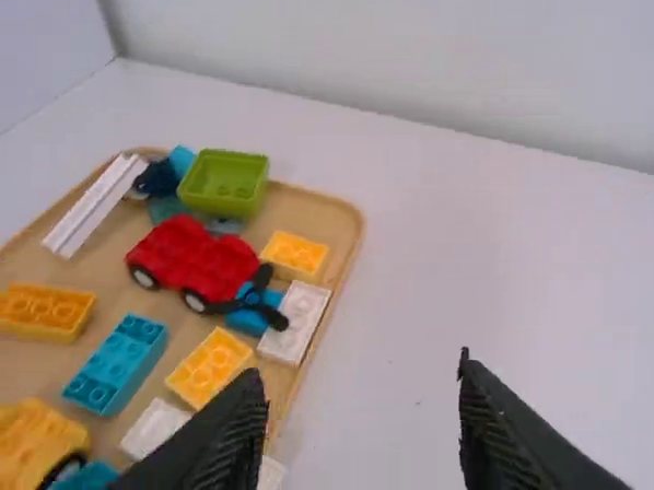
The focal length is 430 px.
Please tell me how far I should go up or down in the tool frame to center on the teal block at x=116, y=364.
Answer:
For the arm to point straight at the teal block at x=116, y=364, its up/down shift in the gripper's frame is 123 millimetres down.
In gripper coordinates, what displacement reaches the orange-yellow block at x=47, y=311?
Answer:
Move 218 millimetres left, 107 millimetres down and 170 millimetres forward.
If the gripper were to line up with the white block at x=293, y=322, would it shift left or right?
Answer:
Left, as far as I can tell.
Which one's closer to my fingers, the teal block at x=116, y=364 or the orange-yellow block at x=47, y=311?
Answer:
That's the teal block.
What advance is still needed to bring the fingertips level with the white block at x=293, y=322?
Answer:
182 millimetres from the fingertips.
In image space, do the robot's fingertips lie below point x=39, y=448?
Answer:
No.
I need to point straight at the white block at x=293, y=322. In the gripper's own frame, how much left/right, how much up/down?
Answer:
To center the white block at x=293, y=322 on the tool axis, the gripper moves 49 millimetres left and 125 millimetres down.
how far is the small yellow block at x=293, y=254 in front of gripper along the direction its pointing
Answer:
Around 230 millimetres forward.
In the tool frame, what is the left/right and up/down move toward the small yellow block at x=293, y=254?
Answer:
In the gripper's own frame, pointing the fingers straight at the small yellow block at x=293, y=254 calls for a shift of 53 millimetres left and 95 millimetres down.
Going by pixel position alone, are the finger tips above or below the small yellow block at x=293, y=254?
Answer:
The finger tips appear below the small yellow block at x=293, y=254 in the frame.
